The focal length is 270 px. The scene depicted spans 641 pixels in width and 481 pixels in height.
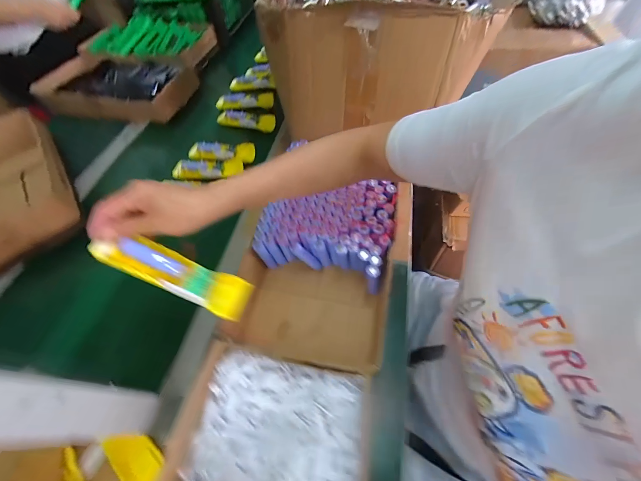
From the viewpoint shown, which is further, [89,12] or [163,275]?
[89,12]

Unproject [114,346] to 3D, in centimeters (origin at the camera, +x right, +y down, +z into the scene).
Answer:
(-58.2, 29.8, 76.7)

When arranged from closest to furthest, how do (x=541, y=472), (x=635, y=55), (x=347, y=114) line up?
(x=635, y=55) → (x=541, y=472) → (x=347, y=114)

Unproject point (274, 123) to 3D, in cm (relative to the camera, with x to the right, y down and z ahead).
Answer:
(-12.2, -30.5, 71.3)

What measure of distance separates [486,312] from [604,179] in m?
0.125

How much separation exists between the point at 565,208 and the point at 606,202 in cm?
2.0

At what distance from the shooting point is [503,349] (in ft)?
0.757

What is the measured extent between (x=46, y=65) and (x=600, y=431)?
1.414 meters

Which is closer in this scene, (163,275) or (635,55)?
(635,55)

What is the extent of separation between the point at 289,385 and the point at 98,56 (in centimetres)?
110.8

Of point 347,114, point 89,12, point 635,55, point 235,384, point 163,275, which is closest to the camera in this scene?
point 635,55

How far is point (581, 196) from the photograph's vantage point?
0.176m

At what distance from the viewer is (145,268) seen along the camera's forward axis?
0.981 feet

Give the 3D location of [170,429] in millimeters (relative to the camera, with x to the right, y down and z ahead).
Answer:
(-200, 251, 362)

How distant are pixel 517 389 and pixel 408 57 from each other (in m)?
0.486

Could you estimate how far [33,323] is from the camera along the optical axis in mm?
642

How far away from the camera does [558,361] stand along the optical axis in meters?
0.201

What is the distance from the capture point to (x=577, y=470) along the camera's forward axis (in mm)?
188

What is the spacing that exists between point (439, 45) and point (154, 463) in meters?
0.704

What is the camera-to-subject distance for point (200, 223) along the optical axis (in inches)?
12.73

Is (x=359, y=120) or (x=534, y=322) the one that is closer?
(x=534, y=322)

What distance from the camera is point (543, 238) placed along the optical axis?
0.646 ft

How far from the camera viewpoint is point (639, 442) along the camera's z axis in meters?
0.161
